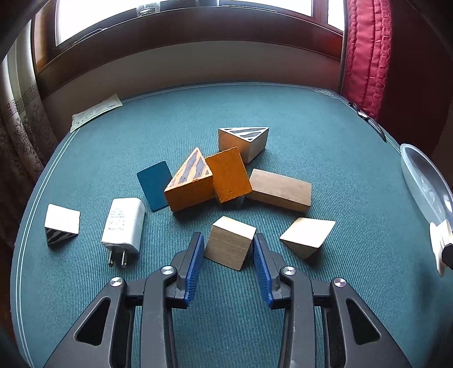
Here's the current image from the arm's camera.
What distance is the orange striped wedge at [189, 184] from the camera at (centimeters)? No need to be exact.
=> Around 13 cm.
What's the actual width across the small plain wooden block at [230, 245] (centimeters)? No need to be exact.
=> Around 3 cm.
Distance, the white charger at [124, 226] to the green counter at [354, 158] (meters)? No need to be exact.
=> Around 0.29 m.
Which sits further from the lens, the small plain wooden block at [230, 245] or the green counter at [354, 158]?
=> The green counter.
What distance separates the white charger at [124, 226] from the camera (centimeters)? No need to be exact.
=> Around 12 cm.
